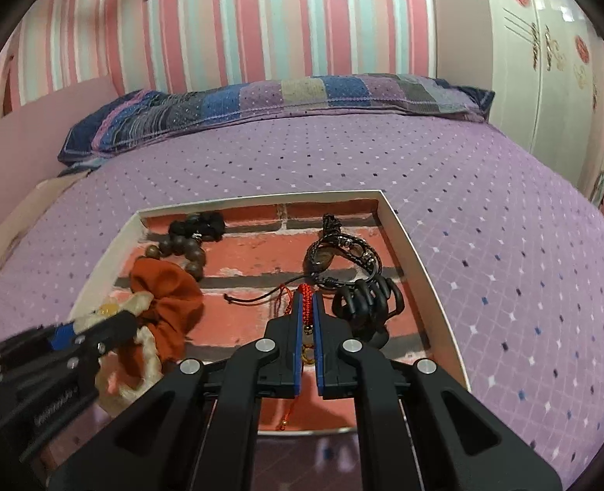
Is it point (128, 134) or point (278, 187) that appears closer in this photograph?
point (278, 187)

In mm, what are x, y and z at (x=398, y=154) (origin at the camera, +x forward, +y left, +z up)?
(441, -199, 186)

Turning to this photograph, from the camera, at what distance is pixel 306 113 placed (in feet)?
2.53

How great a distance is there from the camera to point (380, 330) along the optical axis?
0.17 metres

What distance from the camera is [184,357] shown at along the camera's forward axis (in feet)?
0.53

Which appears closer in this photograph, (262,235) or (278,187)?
(262,235)

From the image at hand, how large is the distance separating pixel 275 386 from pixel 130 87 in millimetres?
1993

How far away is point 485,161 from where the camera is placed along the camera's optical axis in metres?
0.42

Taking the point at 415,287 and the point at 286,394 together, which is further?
the point at 415,287

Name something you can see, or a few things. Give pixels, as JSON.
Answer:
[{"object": "red cord bracelet", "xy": [304, 294]}]

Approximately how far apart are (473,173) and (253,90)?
2.607 ft

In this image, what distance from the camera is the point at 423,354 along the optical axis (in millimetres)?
152

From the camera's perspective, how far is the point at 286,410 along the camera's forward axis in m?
0.13

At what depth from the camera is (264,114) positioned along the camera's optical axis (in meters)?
0.77

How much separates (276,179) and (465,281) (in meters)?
0.30

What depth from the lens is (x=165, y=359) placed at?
13.5 cm

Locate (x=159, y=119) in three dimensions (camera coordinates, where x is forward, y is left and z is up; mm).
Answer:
(780, 601, 525)

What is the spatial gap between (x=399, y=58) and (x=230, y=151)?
4.387 ft
